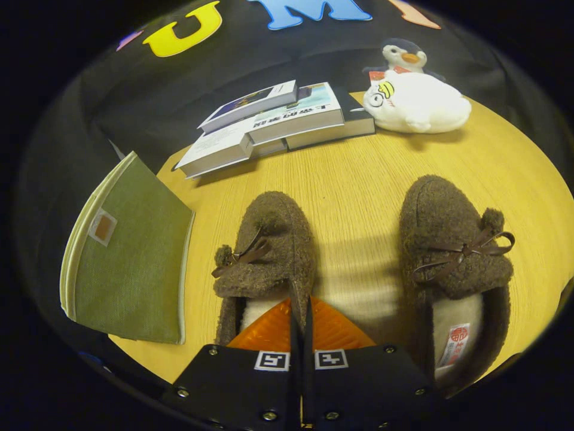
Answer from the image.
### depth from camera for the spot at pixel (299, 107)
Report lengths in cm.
About 30.1cm from the camera.

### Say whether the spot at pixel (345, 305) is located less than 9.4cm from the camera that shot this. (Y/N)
N

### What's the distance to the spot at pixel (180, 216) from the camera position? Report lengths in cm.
29.1cm, roughly.

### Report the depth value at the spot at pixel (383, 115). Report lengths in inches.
Depth: 9.8in.

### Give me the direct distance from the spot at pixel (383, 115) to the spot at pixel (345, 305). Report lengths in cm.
About 31.3cm, straight-line.

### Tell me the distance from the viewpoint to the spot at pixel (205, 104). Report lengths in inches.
Approximately 22.0in.

